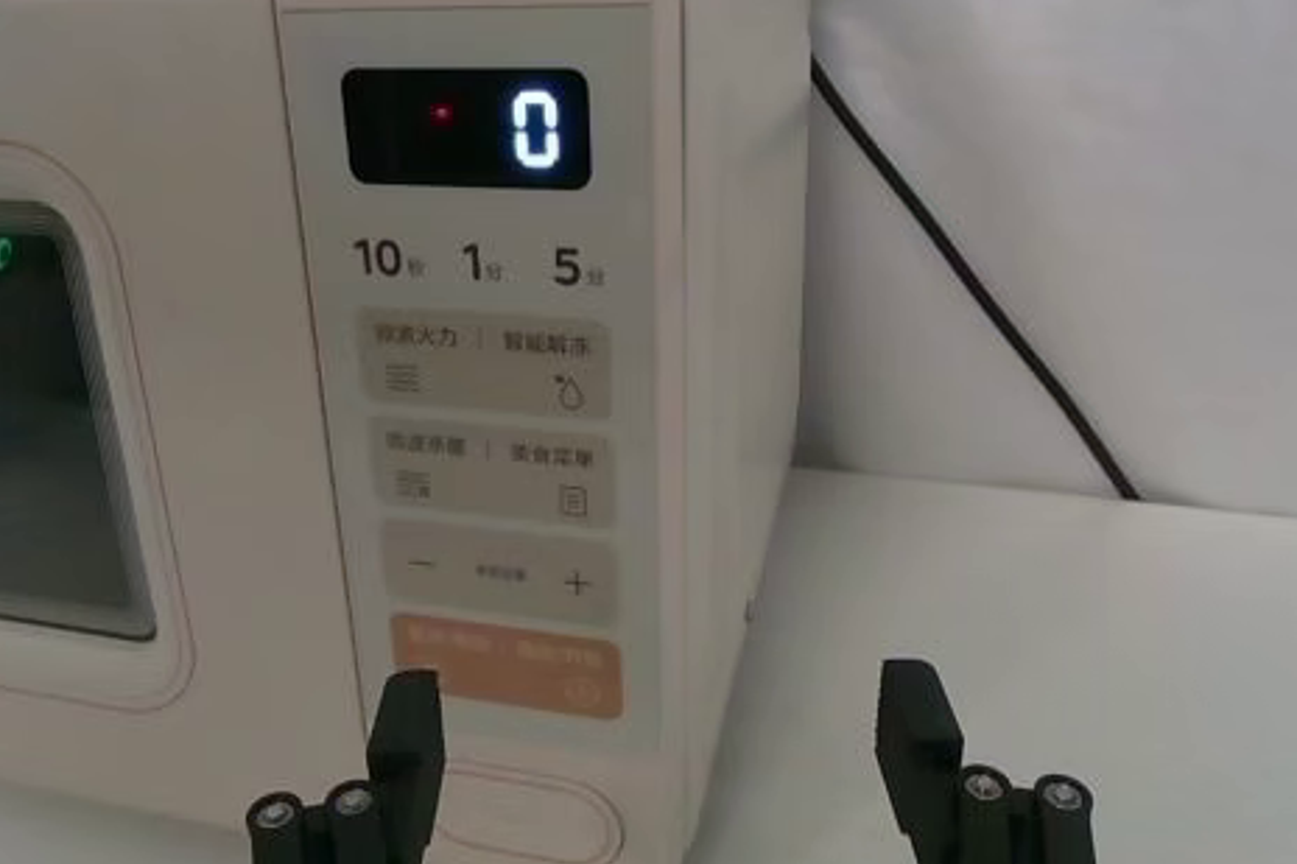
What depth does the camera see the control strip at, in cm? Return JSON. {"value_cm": 24.3}
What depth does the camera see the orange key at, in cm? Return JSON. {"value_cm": 26.7}
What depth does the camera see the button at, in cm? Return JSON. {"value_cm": 28.3}
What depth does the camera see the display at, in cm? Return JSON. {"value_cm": 21.9}
